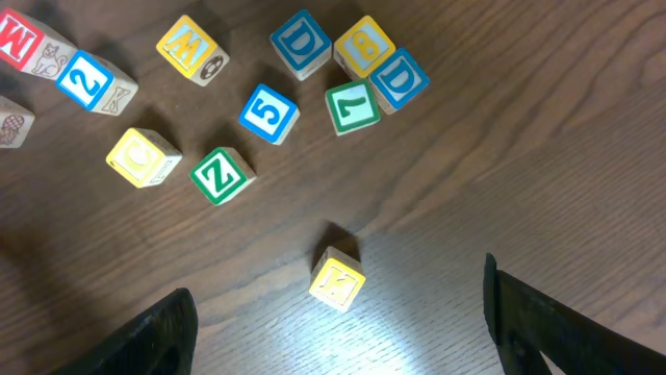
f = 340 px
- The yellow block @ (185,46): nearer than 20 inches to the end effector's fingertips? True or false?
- true
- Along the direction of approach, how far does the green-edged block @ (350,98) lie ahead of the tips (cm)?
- 15.8 centimeters
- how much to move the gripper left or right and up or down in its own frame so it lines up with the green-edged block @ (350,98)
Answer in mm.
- 13 millimeters right, 31 millimeters up
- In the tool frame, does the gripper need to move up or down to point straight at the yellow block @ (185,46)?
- up
